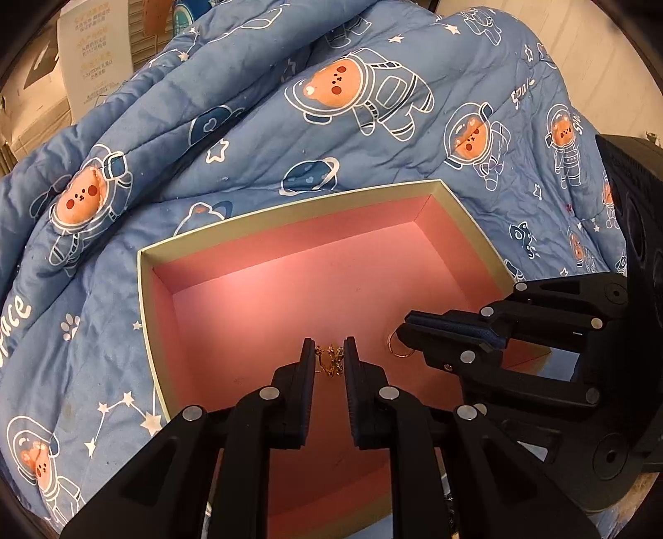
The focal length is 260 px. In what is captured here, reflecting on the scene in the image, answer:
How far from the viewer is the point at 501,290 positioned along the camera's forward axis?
0.145 metres

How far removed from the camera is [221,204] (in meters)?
0.171

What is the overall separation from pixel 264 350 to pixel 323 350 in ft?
0.110

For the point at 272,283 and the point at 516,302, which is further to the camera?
the point at 272,283

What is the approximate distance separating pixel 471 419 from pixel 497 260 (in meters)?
0.118

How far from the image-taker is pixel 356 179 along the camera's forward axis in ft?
0.656

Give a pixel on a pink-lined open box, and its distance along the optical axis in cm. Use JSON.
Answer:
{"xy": [289, 207], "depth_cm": 12.6}

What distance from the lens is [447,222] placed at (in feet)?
0.572

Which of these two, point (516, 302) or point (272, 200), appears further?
point (272, 200)

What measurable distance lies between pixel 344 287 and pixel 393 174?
0.372 feet

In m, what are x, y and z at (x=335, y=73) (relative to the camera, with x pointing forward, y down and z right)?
(0.142, -0.152, 0.003)

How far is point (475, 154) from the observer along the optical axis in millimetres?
206

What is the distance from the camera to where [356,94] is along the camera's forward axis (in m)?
0.148

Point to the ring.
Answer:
[395, 347]

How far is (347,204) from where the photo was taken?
0.147 meters

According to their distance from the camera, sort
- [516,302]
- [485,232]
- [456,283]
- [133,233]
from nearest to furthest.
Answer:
[516,302]
[133,233]
[456,283]
[485,232]

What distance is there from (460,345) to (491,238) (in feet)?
0.572

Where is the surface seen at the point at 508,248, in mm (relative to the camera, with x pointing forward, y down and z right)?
(223, -33, 190)

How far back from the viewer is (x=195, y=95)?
11.9cm
